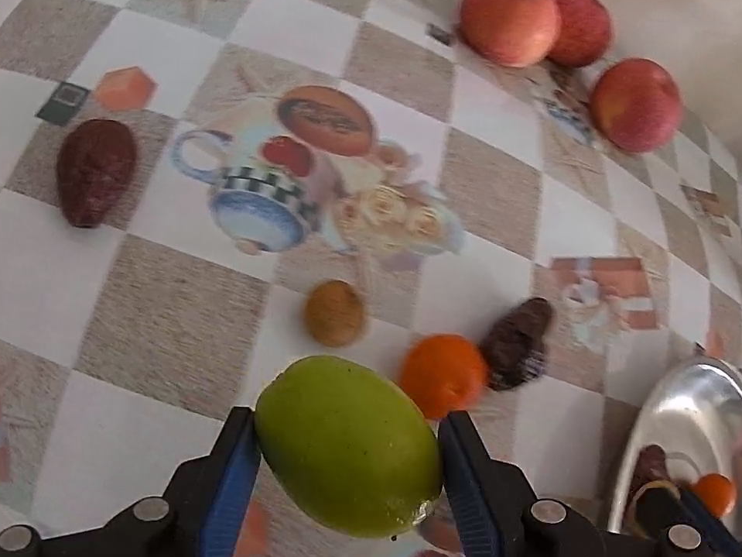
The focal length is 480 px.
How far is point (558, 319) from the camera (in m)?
0.249
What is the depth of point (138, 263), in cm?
18.4
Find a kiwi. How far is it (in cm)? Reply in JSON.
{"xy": [333, 311], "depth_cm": 18.4}
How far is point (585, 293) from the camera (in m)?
0.261
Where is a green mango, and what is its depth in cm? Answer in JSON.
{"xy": [348, 445], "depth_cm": 9.6}
